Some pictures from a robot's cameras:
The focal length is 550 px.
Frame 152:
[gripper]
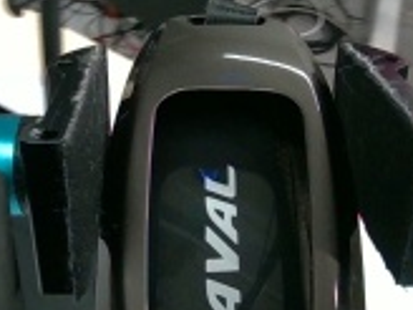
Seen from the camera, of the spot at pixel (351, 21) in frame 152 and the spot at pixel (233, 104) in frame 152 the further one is the spot at pixel (351, 21) in frame 152.
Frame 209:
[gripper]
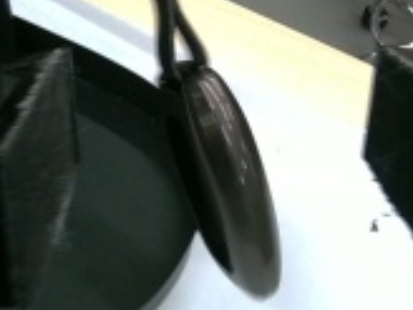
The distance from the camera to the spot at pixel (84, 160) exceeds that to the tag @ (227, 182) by 10.7 centimeters.
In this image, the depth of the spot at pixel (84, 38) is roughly 35.5 centimeters.
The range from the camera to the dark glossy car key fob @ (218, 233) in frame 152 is 8.5 centimeters.
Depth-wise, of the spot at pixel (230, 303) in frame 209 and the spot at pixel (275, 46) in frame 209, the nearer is the spot at pixel (230, 303) in frame 209.
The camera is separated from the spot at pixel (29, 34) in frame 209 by 30.2 centimeters.
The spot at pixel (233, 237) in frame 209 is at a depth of 19.1 centimeters.
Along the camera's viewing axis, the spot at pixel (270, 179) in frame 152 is 8.7 centimeters out.
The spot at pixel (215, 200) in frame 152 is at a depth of 8.6 centimeters.
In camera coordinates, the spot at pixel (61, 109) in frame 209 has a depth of 10.6 centimeters.
